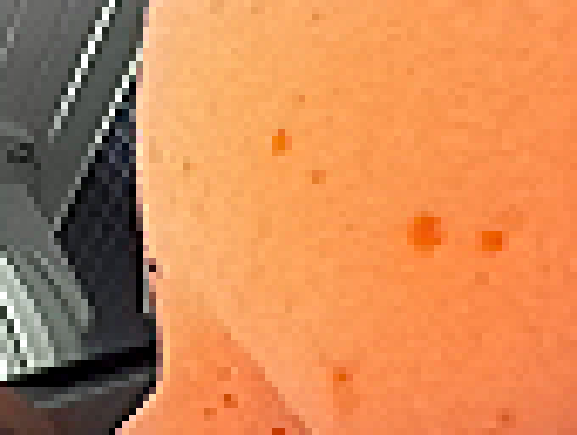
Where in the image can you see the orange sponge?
(498, 146)

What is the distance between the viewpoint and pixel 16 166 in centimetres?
104.6

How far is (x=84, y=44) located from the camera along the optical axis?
1032 millimetres

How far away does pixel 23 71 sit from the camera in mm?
998

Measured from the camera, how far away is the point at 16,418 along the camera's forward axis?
0.174 metres

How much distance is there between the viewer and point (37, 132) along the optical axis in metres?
1.089

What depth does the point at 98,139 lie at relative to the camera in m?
1.165

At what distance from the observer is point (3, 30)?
0.932m
